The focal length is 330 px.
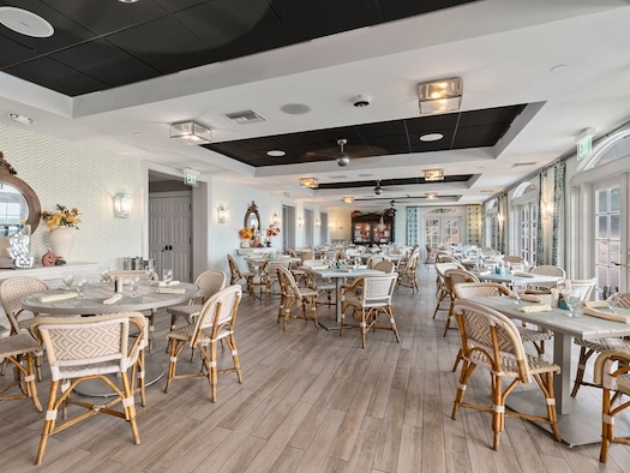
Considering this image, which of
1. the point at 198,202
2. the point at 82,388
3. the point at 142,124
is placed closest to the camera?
the point at 82,388

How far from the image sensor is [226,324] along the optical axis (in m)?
3.09

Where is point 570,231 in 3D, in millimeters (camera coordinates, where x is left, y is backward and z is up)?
(-4346, -5955, 94)

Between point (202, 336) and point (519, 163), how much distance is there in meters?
6.40

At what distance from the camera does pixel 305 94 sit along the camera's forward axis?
3193 mm

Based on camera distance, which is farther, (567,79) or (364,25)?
(567,79)

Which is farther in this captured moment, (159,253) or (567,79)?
(159,253)

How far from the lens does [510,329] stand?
85.5 inches

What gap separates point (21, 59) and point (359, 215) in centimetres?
1498

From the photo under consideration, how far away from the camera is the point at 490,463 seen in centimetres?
207

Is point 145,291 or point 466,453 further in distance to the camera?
point 145,291

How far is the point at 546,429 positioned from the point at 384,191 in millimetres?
8919

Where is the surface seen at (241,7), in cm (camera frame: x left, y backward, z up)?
(51, -228, 158)

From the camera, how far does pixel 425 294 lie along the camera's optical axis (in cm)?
782

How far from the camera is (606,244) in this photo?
207 inches

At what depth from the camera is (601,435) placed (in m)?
2.26

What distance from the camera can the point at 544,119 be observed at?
4.03 m

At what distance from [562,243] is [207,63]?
6631mm

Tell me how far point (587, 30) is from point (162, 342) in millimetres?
4955

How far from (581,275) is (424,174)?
322cm

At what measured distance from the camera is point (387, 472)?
77.4 inches

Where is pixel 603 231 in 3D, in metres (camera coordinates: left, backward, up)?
(-4.39, -5.37, 0.08)

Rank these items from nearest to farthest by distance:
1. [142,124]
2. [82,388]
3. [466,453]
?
[466,453] → [82,388] → [142,124]
